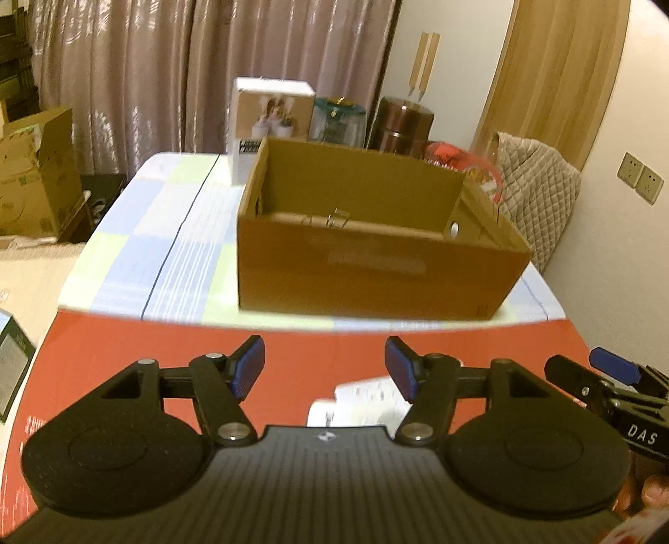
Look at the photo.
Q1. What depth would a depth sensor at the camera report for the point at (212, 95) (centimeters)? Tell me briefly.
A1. I'd estimate 118.1 centimeters.

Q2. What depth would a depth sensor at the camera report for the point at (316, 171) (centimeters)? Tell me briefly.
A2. I'd estimate 45.6 centimeters.

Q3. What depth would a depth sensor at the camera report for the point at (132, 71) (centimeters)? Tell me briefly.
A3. I'd estimate 102.8 centimeters.

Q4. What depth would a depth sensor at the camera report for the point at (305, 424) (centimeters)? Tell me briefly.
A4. I'd estimate 26.0 centimeters.

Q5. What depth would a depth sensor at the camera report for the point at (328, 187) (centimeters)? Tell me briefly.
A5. I'd estimate 47.6 centimeters.

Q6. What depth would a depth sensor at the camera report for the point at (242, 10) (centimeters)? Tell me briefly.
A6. I'd estimate 96.2 centimeters.

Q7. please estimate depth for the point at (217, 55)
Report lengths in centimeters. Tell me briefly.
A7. Approximately 107.2 centimeters.

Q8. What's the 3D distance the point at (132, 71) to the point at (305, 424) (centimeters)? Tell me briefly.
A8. About 156.6 centimeters apart.

